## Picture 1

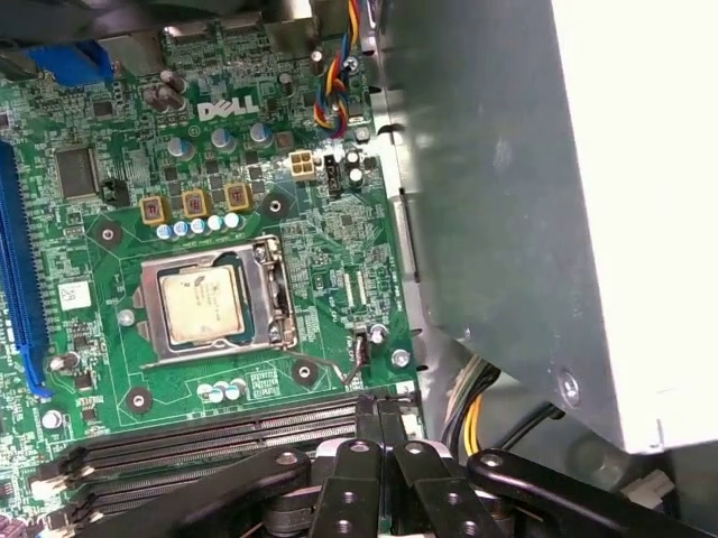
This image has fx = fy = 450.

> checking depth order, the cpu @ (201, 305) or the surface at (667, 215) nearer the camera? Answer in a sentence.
The surface at (667, 215) is closer to the camera.
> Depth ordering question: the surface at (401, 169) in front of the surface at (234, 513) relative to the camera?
no
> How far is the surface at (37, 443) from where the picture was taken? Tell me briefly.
Depth: 19.6 centimeters.
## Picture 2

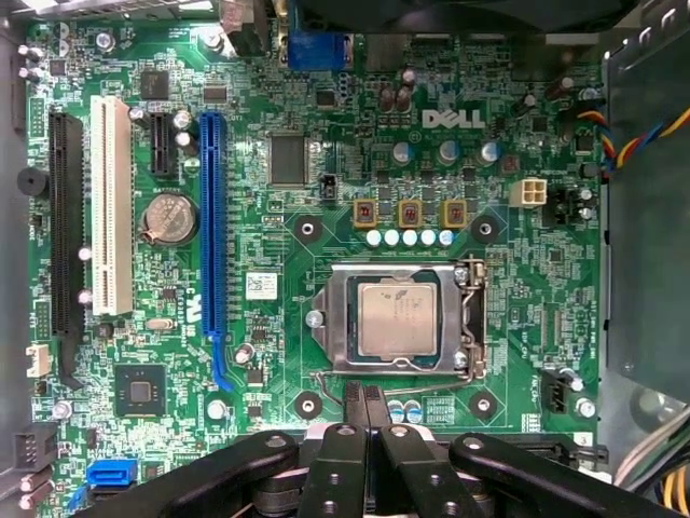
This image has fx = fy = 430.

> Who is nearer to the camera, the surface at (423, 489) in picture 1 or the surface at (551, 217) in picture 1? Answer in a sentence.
It's the surface at (551, 217) in picture 1.
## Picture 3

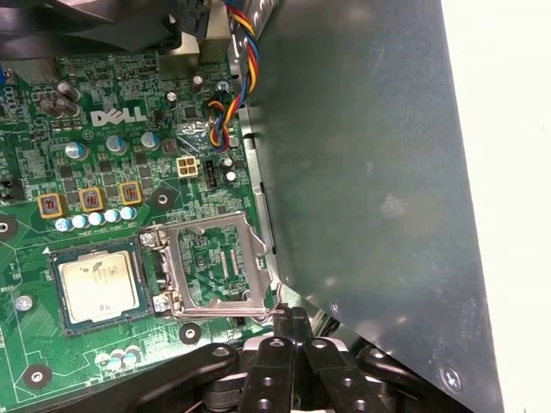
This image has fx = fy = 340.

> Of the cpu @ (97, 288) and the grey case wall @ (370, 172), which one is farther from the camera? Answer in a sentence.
The cpu is more distant.
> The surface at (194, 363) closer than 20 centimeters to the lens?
yes
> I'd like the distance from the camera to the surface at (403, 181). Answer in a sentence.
The camera is 8.2 centimeters from the surface at (403, 181).
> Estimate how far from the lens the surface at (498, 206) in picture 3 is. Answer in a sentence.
Its depth is about 6.5 centimeters.
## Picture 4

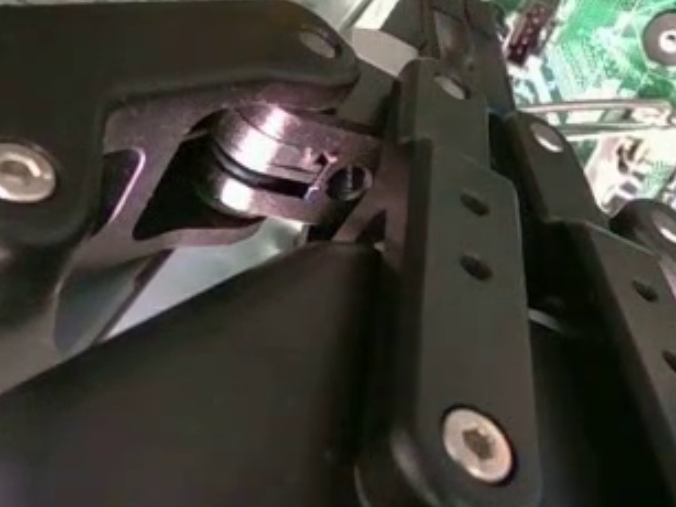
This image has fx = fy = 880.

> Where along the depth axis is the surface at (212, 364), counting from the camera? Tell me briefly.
7.2 centimeters.
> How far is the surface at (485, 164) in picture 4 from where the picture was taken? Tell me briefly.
Somewhere near 11.7 centimeters.
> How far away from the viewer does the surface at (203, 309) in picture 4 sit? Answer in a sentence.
It's 7.8 centimeters away.
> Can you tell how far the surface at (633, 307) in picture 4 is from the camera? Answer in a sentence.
That's 9.5 centimeters.
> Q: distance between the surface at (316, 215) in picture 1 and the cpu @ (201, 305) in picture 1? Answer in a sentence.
That's roughly 6.3 centimeters.
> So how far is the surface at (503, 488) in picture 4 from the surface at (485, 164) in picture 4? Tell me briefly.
About 5.9 centimeters apart.
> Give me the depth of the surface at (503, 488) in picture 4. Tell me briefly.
6.7 centimeters.
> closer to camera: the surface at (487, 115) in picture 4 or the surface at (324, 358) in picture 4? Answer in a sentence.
The nearer one is the surface at (324, 358) in picture 4.
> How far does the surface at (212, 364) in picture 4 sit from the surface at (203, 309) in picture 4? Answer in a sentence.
That's roughly 0.8 centimeters.
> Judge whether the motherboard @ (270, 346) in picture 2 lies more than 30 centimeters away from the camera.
no
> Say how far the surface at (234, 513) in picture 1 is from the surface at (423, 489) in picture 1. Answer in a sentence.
I'd say 3.9 centimeters.
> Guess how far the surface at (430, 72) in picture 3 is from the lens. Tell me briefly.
Estimated at 6.8 centimeters.
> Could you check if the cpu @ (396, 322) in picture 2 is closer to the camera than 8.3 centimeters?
no
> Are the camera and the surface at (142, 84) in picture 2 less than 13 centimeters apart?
no
